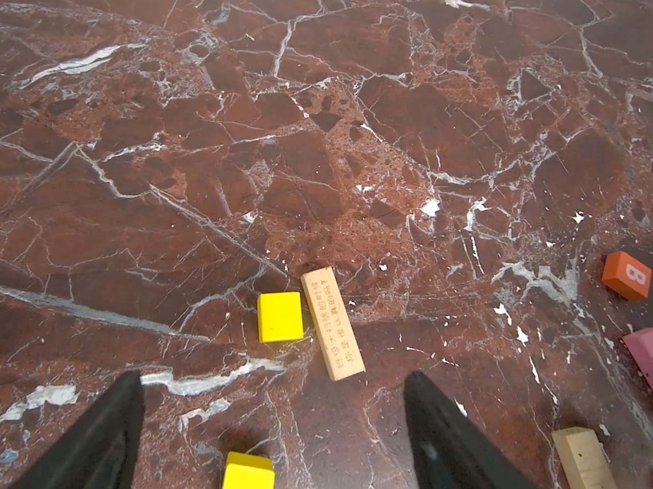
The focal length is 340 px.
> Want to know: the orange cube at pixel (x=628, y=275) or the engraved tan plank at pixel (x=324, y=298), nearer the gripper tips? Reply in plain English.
Pretty sure it's the engraved tan plank.
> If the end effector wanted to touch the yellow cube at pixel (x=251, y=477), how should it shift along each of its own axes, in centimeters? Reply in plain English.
The move is 1.5 cm left, 14.2 cm down and 5.0 cm forward.
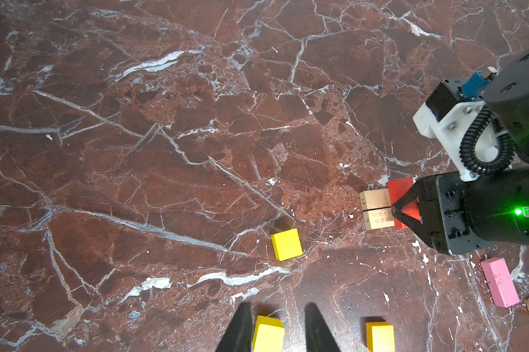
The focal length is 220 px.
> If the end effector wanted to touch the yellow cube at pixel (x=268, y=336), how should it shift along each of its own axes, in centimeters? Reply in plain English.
The move is 1.3 cm left, 15.4 cm down and 8.8 cm forward.
